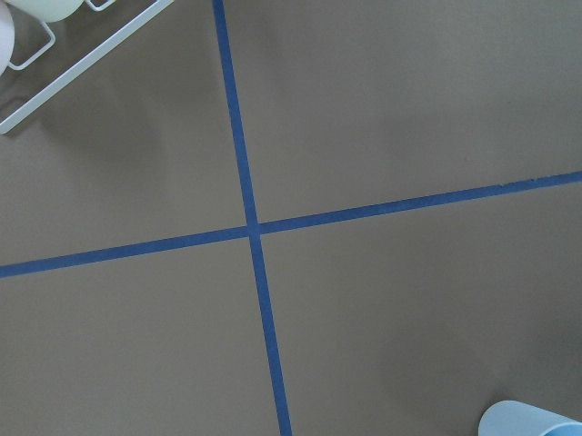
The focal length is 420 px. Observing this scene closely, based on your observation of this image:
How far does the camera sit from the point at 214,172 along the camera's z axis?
0.379 m

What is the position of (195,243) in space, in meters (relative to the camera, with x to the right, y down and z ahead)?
(-0.084, 0.021, 0.373)

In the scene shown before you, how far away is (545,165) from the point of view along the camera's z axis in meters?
0.397

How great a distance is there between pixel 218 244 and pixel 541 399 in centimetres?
32.2

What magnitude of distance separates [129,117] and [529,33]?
38.6cm

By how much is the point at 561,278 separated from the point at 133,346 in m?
0.390

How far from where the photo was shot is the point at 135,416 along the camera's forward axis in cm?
35.9

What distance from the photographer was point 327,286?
0.377 m

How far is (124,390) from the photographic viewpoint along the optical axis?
0.360m

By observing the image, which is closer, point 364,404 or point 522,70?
point 364,404

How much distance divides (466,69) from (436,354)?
26.7cm

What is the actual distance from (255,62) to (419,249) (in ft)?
0.749

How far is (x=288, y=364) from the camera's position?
370 millimetres

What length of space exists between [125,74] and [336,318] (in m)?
0.289

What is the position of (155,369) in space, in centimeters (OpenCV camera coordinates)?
(-11.7, 12.8, 36.3)

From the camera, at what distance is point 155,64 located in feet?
1.255

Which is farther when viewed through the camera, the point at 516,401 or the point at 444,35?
the point at 444,35

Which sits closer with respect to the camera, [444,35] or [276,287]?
[276,287]

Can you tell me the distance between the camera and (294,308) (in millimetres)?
374

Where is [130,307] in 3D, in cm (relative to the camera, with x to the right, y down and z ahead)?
(-13.9, 7.5, 36.6)

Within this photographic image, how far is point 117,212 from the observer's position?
14.62 inches
